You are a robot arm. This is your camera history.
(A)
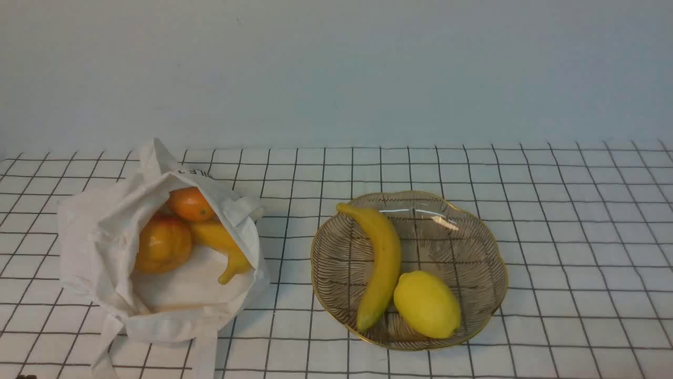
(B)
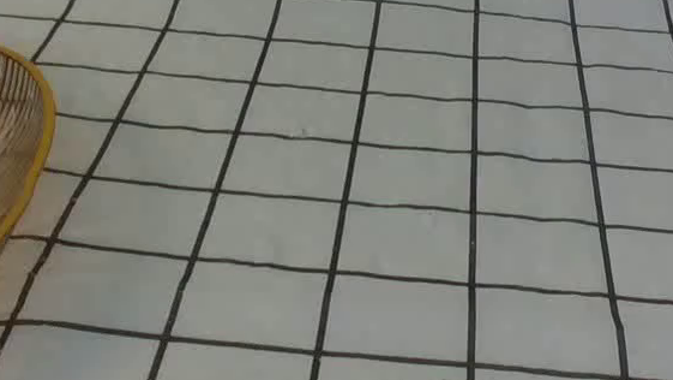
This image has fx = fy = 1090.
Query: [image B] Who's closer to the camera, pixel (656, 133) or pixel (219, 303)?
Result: Pixel (219, 303)
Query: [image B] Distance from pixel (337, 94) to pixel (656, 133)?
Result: About 5.6 in
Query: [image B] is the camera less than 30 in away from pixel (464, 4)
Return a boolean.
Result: True
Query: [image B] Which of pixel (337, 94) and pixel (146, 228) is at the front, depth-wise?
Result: Pixel (146, 228)
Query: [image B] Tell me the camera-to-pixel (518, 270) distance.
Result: About 15.6 in
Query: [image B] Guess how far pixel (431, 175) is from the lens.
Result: About 17.4 in
